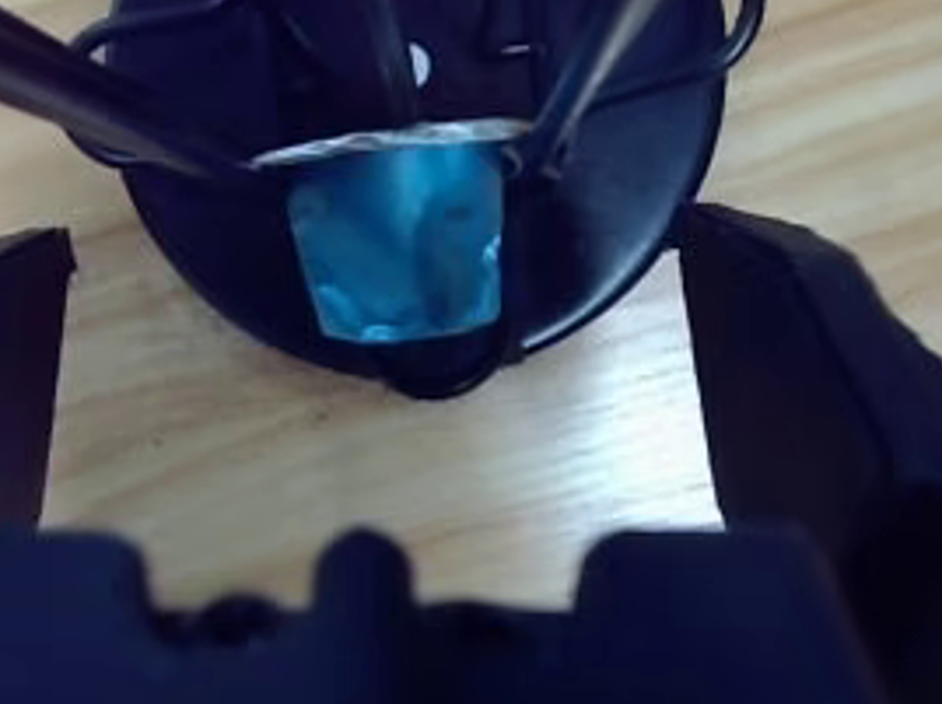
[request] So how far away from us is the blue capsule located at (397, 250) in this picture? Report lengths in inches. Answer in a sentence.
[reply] The depth is 4.8 inches.
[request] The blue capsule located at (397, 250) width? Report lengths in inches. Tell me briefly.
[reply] Best guess: 1.0 inches.
